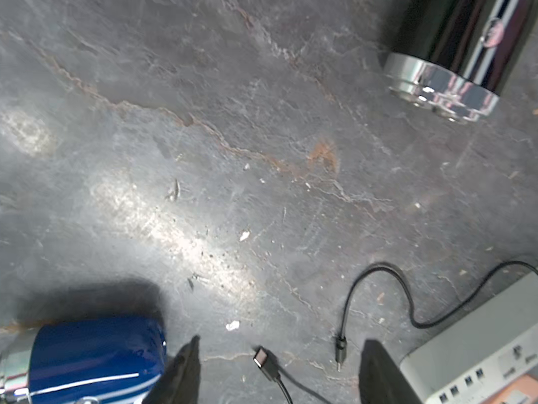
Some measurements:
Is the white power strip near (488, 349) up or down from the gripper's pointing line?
Down
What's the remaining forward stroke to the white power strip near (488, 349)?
Around 9.8 cm
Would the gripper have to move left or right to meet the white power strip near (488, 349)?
Right
